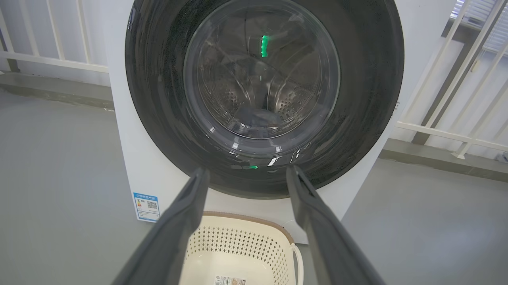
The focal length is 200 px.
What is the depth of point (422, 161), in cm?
119.8
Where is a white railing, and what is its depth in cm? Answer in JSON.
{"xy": [444, 98], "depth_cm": 110.7}
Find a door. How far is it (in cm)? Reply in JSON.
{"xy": [159, 99], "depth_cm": 34.7}
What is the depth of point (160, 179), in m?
0.47
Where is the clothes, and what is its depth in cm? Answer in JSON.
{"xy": [258, 118], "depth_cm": 41.3}
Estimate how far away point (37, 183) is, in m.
0.61
